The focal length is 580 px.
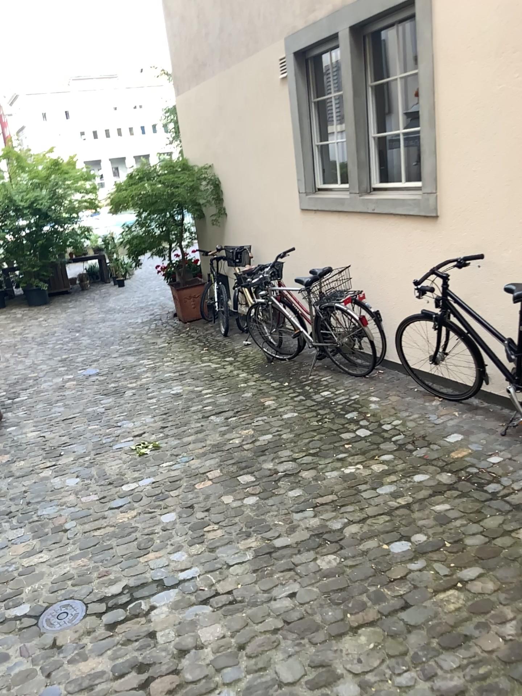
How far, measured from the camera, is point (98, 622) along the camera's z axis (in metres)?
2.31

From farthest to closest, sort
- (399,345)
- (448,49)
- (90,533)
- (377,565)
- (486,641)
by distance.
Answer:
1. (399,345)
2. (448,49)
3. (90,533)
4. (377,565)
5. (486,641)

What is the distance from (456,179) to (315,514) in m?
2.32

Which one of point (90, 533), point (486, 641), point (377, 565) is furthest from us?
point (90, 533)

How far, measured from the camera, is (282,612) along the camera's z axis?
2.23 metres

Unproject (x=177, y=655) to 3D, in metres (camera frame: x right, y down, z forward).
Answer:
(-0.30, 1.14, 2.09)

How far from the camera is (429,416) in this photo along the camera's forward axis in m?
3.95

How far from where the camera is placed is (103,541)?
292cm

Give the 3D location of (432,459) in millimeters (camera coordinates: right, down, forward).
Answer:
(995, 687, 3334)

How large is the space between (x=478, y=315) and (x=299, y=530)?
6.40ft

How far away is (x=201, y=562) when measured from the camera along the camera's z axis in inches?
103

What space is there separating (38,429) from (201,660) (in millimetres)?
3122

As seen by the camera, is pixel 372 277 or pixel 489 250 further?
pixel 372 277

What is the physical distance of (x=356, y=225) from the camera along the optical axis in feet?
16.2

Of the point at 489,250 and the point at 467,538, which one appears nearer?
the point at 467,538

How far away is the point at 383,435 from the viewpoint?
3.78m

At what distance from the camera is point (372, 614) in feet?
7.05

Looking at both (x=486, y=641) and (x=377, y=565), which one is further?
(x=377, y=565)

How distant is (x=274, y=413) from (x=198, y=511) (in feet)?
4.78

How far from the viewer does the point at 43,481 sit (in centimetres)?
375

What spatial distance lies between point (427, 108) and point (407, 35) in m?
0.63

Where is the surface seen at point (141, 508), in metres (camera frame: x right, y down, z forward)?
(-0.66, 0.93, 3.21)

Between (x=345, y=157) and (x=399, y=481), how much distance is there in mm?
2954
